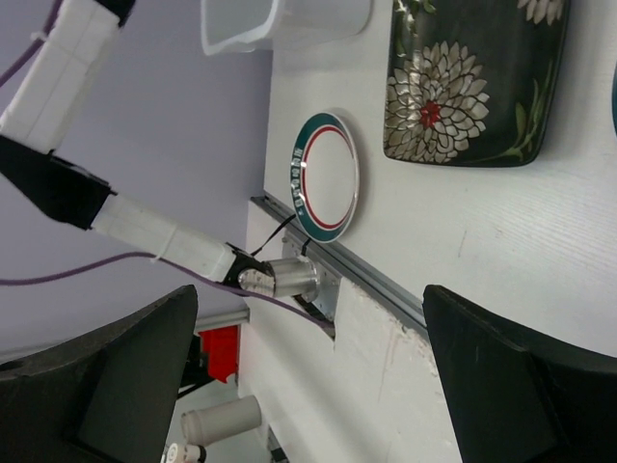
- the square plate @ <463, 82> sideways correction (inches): right by 5.9
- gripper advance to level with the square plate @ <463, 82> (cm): 26.8
